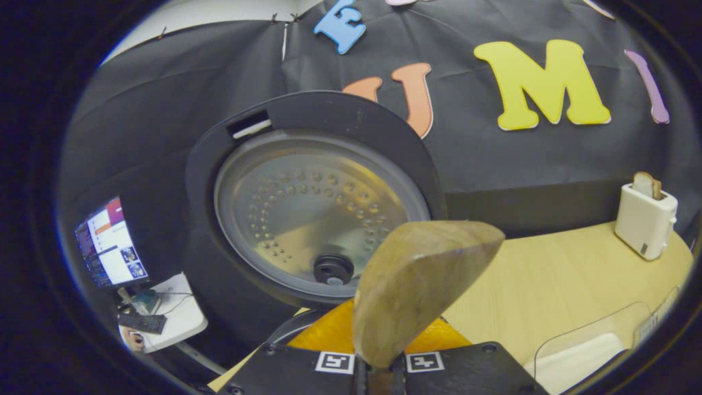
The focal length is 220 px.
| additional distance point <494, 263> beyond point <320, 115> | 355 mm. |
| depth of point <502, 98> | 468 mm. |
| point <211, 309> distance from lens | 786 mm. |
| viewer distance to point <472, 153> | 569 mm. |
| nearer item, point <518, 146> vs point <262, 144> | Point <262, 144>. |
| d(point <472, 153>, point <320, 115>) | 604 mm. |
| line length point <211, 309> to point <518, 146> | 1414 mm. |
